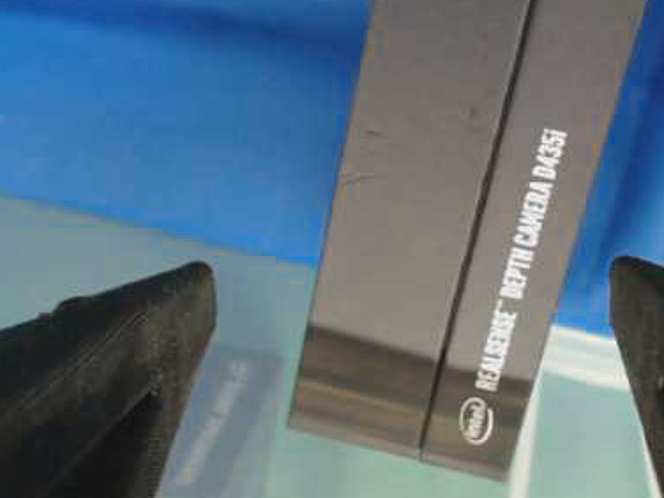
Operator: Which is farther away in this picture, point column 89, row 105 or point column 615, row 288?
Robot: Point column 89, row 105, I'd say.
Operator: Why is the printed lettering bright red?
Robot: It isn't; the lettering is white.
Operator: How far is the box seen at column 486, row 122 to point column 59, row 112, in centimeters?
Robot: They're about 16.3 centimeters apart.
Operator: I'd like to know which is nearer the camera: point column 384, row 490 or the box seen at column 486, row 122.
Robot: It looks like the box seen at column 486, row 122 is nearer.
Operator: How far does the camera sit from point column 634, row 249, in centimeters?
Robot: I'd estimate 32.0 centimeters.
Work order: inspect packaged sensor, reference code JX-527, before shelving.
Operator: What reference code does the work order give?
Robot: The reference code is JX-527.
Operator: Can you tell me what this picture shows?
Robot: A grey box labelled Intel RealSense Depth Camera D435i sits between black gripper fingers, with blue and pale green surfaces behind it.
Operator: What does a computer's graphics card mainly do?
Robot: It mainly processes and renders the images shown on the screen.
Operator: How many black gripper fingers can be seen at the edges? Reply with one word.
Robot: Two
